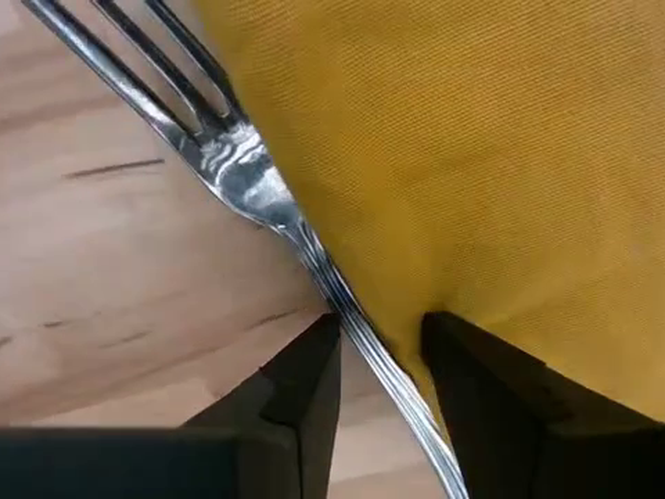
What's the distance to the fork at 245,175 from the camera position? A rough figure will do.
approx. 10cm
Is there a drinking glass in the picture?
No, there isn't one.
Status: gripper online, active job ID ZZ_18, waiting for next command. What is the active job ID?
ZZ_18
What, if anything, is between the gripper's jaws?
The handle of a metal fork and the edge of a yellow cloth are between the jaws, though it isn't clear whether they are gripped.
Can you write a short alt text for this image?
A shiny metal fork lies beside a mustard-yellow cloth on a wooden surface, with dark gripper jaws at the bottom.
